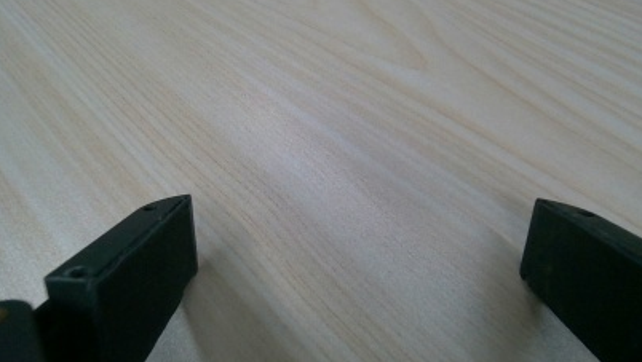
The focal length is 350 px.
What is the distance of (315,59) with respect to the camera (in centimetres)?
13.5

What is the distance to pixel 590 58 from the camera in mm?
134

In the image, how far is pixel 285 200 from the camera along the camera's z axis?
107mm

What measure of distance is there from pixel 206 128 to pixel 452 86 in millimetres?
90

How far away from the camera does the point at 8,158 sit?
0.377 feet

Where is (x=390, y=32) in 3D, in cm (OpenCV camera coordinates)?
(2.8, -6.1, 14.2)

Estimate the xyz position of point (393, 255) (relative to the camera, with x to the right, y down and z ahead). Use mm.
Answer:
(21, 21, 99)

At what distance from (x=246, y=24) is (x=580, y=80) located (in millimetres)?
132

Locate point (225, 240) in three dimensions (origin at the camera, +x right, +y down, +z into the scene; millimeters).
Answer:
(-28, 17, 101)

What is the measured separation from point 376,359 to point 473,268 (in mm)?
37

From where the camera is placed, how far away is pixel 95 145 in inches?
4.60

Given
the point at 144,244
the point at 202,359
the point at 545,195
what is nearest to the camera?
the point at 144,244

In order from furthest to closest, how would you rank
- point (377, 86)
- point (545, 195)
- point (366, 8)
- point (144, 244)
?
point (366, 8)
point (377, 86)
point (545, 195)
point (144, 244)

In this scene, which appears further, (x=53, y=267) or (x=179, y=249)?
(x=53, y=267)

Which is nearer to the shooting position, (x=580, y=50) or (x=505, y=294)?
(x=505, y=294)

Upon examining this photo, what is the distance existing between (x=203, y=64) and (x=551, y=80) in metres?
0.132

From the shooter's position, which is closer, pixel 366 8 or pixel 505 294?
pixel 505 294

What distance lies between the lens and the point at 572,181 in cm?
10.9

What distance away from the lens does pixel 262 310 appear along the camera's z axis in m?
0.092

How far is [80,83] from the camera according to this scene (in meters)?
0.130

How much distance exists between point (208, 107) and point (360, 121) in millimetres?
54

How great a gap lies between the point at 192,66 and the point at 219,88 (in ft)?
0.054

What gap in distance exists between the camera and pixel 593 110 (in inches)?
4.81
